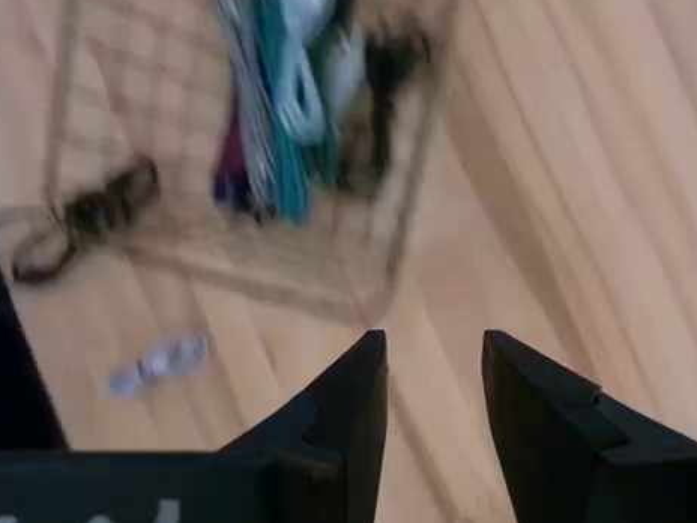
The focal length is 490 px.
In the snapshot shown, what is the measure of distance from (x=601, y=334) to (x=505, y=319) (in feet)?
0.21

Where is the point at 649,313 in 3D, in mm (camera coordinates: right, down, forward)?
(197, 34, 302)

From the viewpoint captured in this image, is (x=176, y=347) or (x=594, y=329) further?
(x=176, y=347)

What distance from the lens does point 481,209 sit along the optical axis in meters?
0.34

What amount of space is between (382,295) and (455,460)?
135 mm

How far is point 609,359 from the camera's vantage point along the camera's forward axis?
31.3 cm

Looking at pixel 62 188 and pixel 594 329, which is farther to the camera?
pixel 62 188

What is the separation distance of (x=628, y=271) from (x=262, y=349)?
28.1 centimetres

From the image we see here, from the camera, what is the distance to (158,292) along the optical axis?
440 millimetres

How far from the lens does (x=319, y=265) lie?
15.10 inches

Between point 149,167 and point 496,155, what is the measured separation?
28.0 cm

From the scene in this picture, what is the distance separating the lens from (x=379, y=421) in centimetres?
8.4

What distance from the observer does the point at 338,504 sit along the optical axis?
5.3 cm

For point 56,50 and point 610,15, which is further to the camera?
point 56,50

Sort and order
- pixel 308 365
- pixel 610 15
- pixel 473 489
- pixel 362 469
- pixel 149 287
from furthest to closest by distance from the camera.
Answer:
pixel 149 287 > pixel 308 365 > pixel 473 489 > pixel 610 15 > pixel 362 469

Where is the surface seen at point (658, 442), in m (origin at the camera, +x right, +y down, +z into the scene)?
(0.038, 0.022, 0.057)

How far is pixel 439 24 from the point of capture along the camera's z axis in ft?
1.11

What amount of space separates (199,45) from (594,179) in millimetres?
321

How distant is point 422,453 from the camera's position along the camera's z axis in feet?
1.20

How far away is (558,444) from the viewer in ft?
0.23

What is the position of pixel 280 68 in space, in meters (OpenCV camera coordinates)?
(-0.044, -0.126, 0.327)

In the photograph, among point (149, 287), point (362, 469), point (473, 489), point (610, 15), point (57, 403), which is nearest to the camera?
point (362, 469)

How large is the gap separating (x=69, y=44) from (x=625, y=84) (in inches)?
17.89
